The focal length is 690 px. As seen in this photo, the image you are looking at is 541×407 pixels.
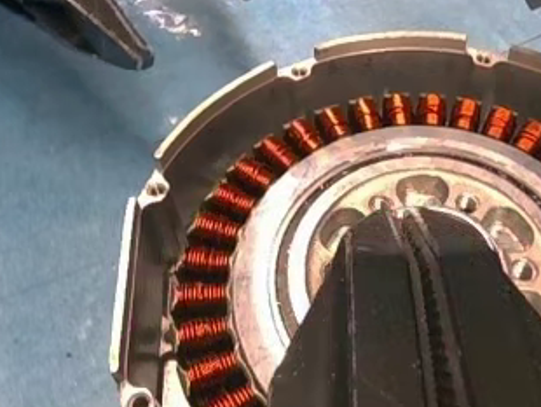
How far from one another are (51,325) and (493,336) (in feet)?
0.320

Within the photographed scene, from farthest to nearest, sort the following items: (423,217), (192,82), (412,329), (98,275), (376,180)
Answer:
(192,82), (98,275), (376,180), (423,217), (412,329)

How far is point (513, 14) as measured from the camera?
0.175m

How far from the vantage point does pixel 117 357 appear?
9.7cm

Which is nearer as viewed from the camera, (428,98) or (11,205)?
(428,98)

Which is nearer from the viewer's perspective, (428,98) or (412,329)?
(412,329)

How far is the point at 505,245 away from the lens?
11.0 centimetres

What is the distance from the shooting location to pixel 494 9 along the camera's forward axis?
6.93 inches

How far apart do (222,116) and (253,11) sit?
0.236 ft

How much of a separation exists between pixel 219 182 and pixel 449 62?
4.8 cm

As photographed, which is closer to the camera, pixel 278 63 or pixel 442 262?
pixel 442 262

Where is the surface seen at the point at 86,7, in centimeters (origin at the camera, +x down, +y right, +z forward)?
(-3.8, -3.5, 13.3)

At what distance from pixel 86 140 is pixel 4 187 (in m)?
0.021

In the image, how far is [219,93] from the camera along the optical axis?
120 millimetres

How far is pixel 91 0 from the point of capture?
0.439 feet

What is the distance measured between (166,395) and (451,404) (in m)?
0.055

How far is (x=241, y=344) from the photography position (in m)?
0.105

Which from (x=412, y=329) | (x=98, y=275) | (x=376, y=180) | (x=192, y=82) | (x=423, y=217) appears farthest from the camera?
(x=192, y=82)

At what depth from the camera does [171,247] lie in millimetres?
116

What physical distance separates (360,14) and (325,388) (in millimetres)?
133

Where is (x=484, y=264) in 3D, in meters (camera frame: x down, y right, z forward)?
(0.007, 0.025, 0.078)

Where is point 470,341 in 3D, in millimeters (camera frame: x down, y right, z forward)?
(13, 19, 66)

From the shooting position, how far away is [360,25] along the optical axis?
0.178 meters
